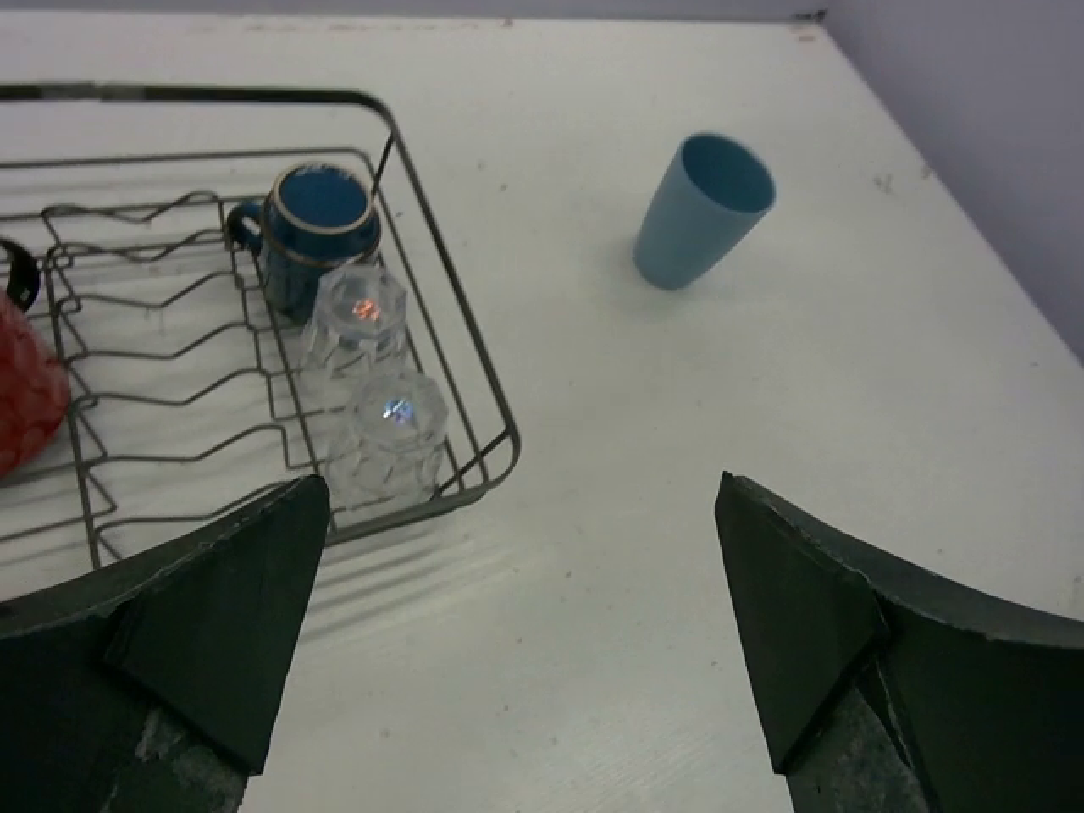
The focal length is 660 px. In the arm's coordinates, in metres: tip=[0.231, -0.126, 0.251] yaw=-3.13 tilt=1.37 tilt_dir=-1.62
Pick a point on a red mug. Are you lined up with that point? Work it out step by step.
Red mug: at (36, 393)
Going straight down, the gripper lands at: (404, 674)
Gap right in the picture ≈ -0.190 m
Gap up in the picture ≈ 0.109 m
Picture right, in the arm's axes = (cos(yaw), sin(yaw)) = (cos(-3.13), sin(-3.13)) = (-1.000, -0.012)
Picture up, in the arm's axes = (-sin(yaw), cos(yaw)) = (0.012, -1.000)
Move = gap right × picture right + gap up × picture up = -0.190 × (-1.000, -0.012) + 0.109 × (0.012, -1.000) = (0.191, -0.107) m
New position = tip + move = (0.231, -0.126) + (0.191, -0.107) = (0.422, -0.233) m
Length of the move = √(0.191² + (-0.107)²) = 0.219 m
Lined up (within 0.02 m)? 0.219 ≥ 0.02, so no
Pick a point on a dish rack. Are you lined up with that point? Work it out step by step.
Dish rack: at (193, 415)
Going straight down, the gripper lands at: (404, 674)
Gap right in the picture ≈ -0.133 m
Gap up in the picture ≈ 0.134 m
Picture right, in the arm's axes = (cos(yaw), sin(yaw)) = (cos(-3.13), sin(-3.13)) = (-1.000, -0.012)
Picture up, in the arm's axes = (-sin(yaw), cos(yaw)) = (0.012, -1.000)
Move = gap right × picture right + gap up × picture up = -0.133 × (-1.000, -0.012) + 0.134 × (0.012, -1.000) = (0.135, -0.132) m
New position = tip + move = (0.231, -0.126) + (0.135, -0.132) = (0.366, -0.258) m
Length of the move = √(0.135² + (-0.132)²) = 0.189 m
Lined up (within 0.02 m)? 0.189 ≥ 0.02, so no
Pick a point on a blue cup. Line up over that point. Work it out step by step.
Blue cup: at (683, 237)
Going straight down, the gripper lands at: (404, 674)
Gap right in the picture ≈ 0.162 m
Gap up in the picture ≈ 0.293 m
Picture right, in the arm's axes = (cos(yaw), sin(yaw)) = (cos(-3.13), sin(-3.13)) = (-1.000, -0.012)
Picture up, in the arm's axes = (-sin(yaw), cos(yaw)) = (0.012, -1.000)
Move = gap right × picture right + gap up × picture up = 0.162 × (-1.000, -0.012) + 0.293 × (0.012, -1.000) = (-0.158, -0.295) m
New position = tip + move = (0.231, -0.126) + (-0.158, -0.295) = (0.073, -0.421) m
Length of the move = √((-0.158)² + (-0.295)²) = 0.335 m
Already lined up (within 0.02 m)? 0.335 ≥ 0.02, so no
